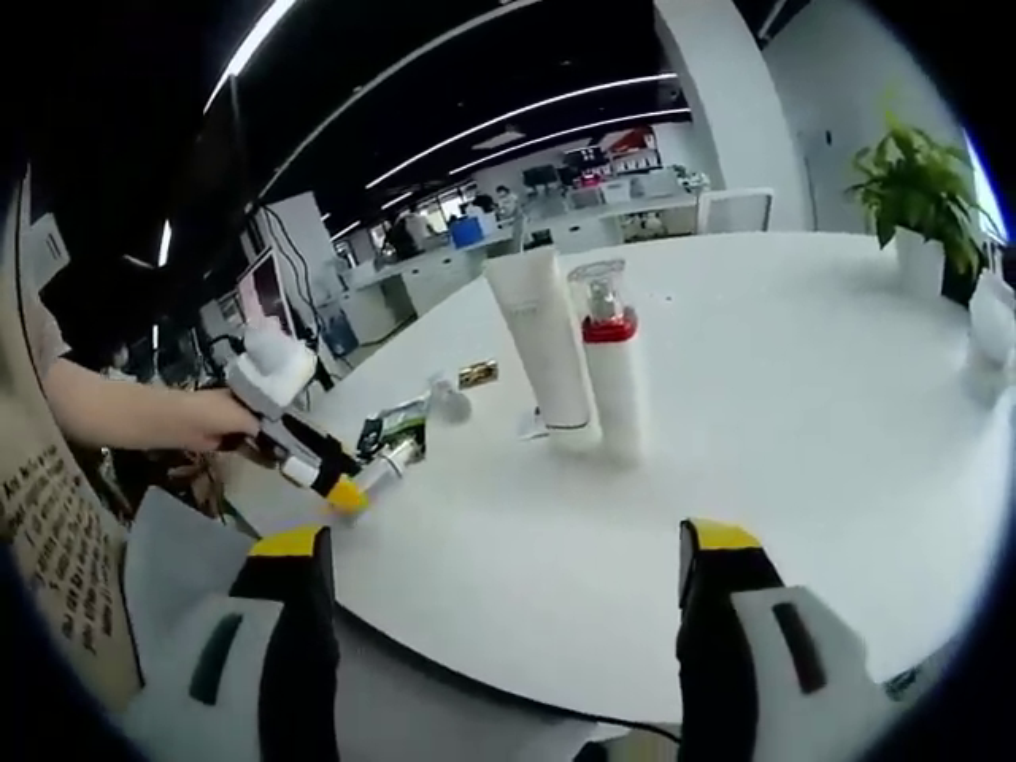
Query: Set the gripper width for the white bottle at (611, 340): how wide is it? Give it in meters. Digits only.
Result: 0.038
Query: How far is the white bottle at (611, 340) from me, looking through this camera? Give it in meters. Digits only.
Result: 0.219
